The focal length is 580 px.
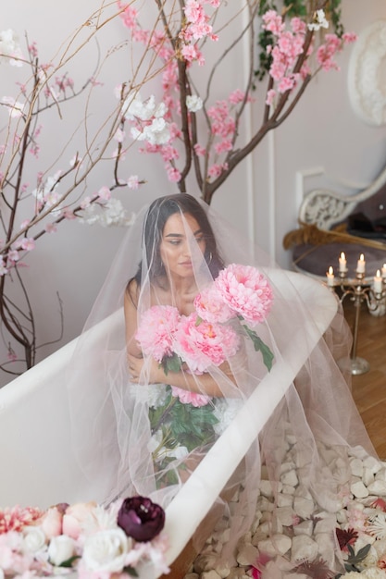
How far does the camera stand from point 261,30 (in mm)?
2977

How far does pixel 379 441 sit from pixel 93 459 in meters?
1.16

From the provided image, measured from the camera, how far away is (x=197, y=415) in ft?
5.19

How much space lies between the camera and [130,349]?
165 centimetres

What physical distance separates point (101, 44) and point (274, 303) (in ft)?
4.29

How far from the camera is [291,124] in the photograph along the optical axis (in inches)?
131

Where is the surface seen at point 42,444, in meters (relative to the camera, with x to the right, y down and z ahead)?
(-0.44, 0.45, 1.68)

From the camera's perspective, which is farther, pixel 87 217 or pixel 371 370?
pixel 371 370

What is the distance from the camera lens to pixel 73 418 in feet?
5.61

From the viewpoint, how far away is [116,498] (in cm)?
158

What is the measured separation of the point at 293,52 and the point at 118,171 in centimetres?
90

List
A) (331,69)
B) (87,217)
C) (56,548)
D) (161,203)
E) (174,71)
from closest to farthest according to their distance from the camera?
(56,548) < (161,203) < (87,217) < (174,71) < (331,69)

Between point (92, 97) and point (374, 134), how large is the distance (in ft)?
7.65

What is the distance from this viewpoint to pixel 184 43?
6.25 ft

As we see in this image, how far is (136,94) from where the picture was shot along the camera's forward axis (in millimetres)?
1823

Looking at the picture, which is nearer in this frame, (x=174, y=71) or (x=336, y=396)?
(x=336, y=396)

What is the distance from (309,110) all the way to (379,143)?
85 centimetres

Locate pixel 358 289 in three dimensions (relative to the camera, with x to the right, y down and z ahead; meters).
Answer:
(0.74, 0.00, 2.57)

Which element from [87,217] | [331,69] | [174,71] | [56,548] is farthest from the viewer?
[331,69]

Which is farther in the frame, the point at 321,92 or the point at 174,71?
the point at 321,92

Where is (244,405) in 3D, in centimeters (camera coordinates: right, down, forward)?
(13, 30, 150)

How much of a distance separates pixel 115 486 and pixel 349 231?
257cm

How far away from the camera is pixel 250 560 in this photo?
1594 millimetres
